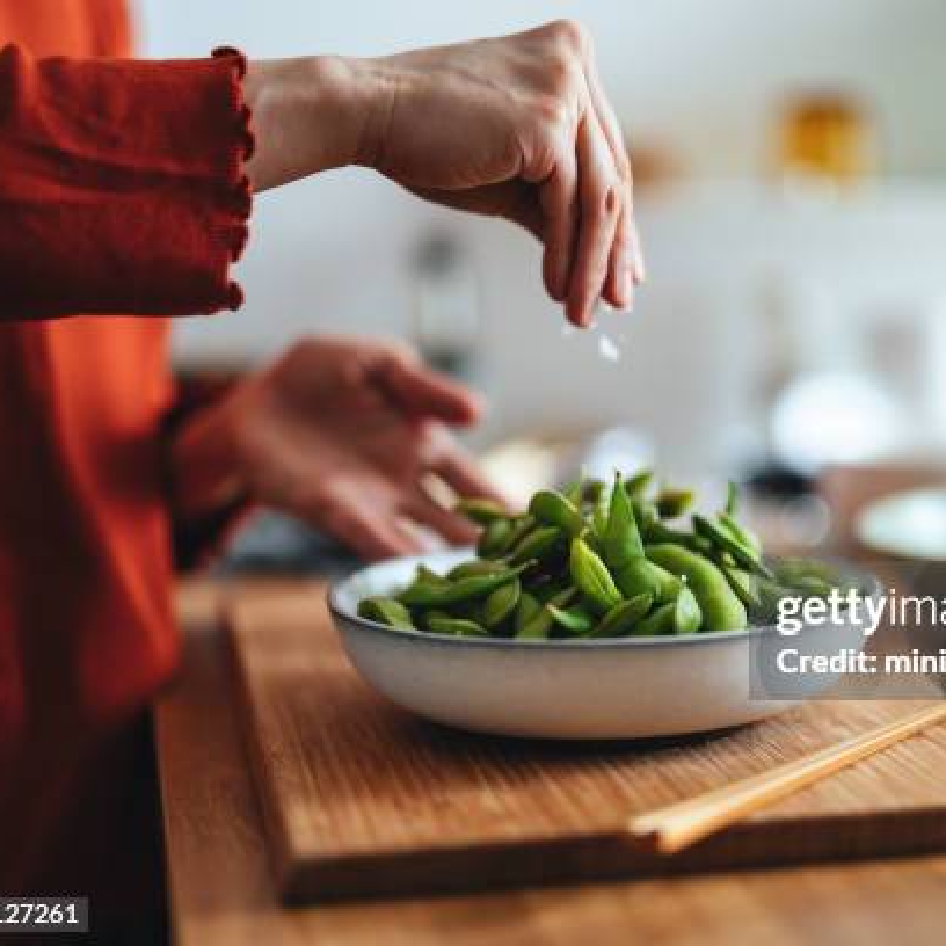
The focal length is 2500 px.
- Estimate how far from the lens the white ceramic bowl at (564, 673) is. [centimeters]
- 92.7 cm
